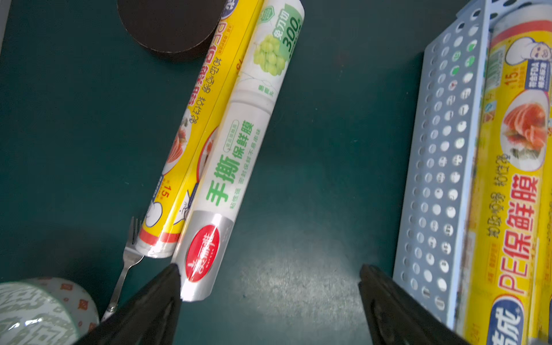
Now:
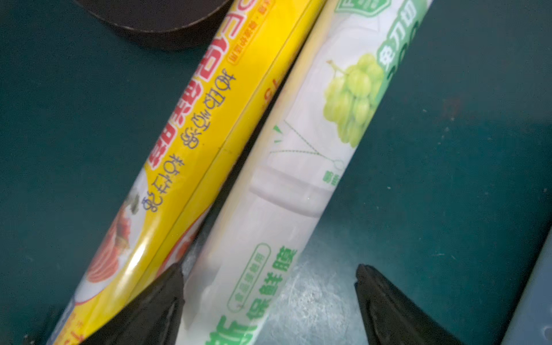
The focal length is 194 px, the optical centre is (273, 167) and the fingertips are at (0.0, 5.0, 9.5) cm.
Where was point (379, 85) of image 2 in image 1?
[278, 46]
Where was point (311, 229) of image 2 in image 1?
[264, 119]
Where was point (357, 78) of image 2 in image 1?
[265, 45]
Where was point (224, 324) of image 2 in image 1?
[223, 158]
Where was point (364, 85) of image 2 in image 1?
[269, 47]
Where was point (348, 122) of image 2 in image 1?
[265, 63]
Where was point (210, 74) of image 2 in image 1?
[210, 60]
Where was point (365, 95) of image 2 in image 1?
[271, 51]
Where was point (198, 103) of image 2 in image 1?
[207, 73]
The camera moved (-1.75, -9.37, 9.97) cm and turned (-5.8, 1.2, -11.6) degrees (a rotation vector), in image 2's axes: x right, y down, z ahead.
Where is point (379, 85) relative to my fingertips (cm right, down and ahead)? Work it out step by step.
Same point in image 1: (278, 46)
Lens distortion: small
With the camera's turn undone = (278, 46) rotated by (5.8, -1.2, 11.6) degrees = (302, 21)
Shift in x = 302 − 379 = -77 px
Pixels from centre = 302 − 273 = 29 px
Depth = (focal length × move right − pixels from centre × move ahead) / shift = (194 × (-1.75) − 29 × 9.97) / (-77) = (-339.5 − 289.13) / (-77) = -628.63 / (-77) = 8.2 cm
Right of the camera ≈ 4.5 cm
Down from the camera ≈ -3.2 cm
Offset = (right, down, depth) − fingertips = (4.5, -3.2, 8.2) − (0.0, 5.0, 9.5) = (4.5, -8.2, -1.3) cm
Would closing now pinch that exact spot? no
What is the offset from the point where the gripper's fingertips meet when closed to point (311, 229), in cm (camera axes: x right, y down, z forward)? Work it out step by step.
Same point in image 1: (264, 119)
Lens distortion: small, but non-square pixels can throw off triangulation
Depth by eye ≈ 9.2 cm
Right of the camera ≈ 1.8 cm
Down from the camera ≈ 2.8 cm
Offset = (right, down, depth) − fingertips = (1.8, 2.8, 9.2) − (0.0, 5.0, 9.5) = (1.8, -2.2, -0.3) cm
Would closing now pinch that exact spot? no
